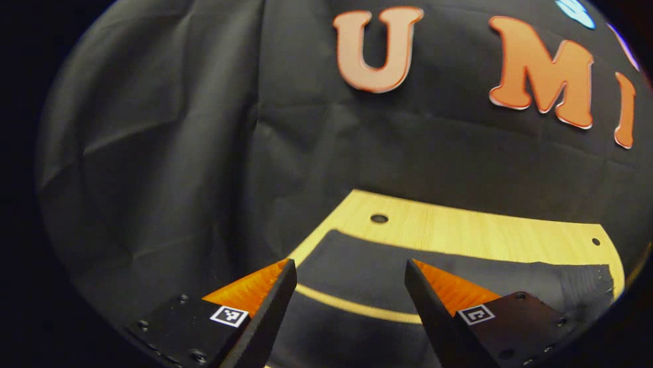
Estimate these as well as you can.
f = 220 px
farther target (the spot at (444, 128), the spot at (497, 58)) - The spot at (444, 128)
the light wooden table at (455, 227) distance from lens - 491 mm
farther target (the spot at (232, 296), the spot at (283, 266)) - The spot at (283, 266)
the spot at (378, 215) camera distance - 581 mm
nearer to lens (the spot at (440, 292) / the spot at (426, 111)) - The spot at (440, 292)
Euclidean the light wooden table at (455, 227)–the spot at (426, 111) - 382 mm
